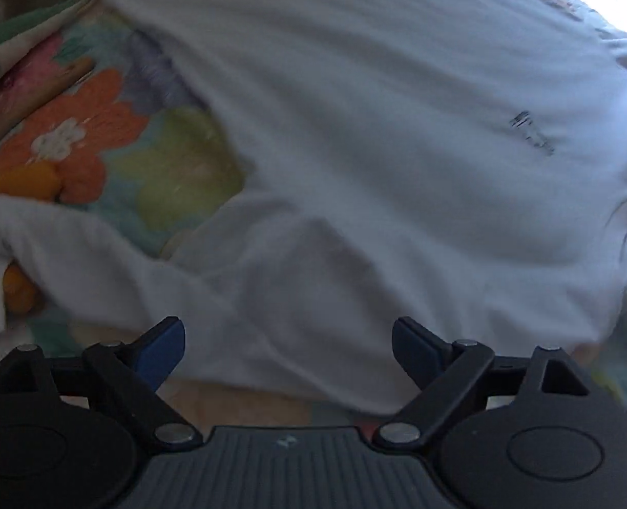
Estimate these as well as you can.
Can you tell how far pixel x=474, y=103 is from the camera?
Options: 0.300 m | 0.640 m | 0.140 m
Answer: 0.300 m
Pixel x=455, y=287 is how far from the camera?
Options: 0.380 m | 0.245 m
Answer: 0.245 m
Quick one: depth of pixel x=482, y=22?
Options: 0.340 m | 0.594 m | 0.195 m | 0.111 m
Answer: 0.340 m
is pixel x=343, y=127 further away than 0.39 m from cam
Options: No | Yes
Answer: No
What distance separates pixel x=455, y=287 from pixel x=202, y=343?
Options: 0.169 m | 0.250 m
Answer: 0.169 m
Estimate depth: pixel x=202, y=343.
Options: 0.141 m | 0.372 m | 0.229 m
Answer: 0.229 m
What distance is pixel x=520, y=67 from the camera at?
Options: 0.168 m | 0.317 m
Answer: 0.317 m
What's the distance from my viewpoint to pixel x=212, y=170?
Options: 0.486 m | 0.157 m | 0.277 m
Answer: 0.277 m
